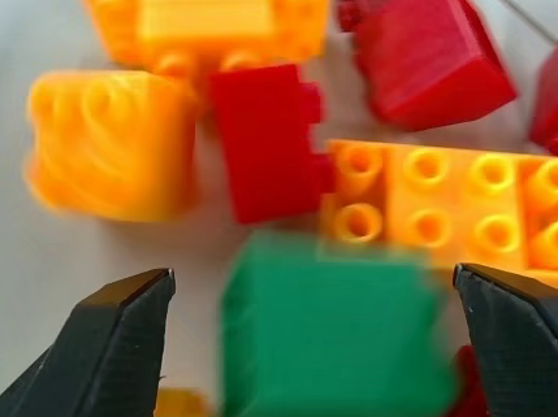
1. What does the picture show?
A close-up of orange, red and green toy building bricks scattered on a pale surface, with two dark gripper fingers at the lower edges.
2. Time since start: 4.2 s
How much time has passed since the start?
4.2 seconds
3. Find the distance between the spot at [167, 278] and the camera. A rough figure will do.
From the viewpoint of this photo, the spot at [167, 278] is 0.09 m away.
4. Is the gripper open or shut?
The gripper is open, with its fingers apart.
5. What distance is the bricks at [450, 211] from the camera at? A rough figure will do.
The bricks at [450, 211] appears at a camera distance of 0.11 m.
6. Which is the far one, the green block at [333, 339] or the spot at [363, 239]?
Comparing the spot at [363, 239] and the green block at [333, 339], the more distant object is the spot at [363, 239].
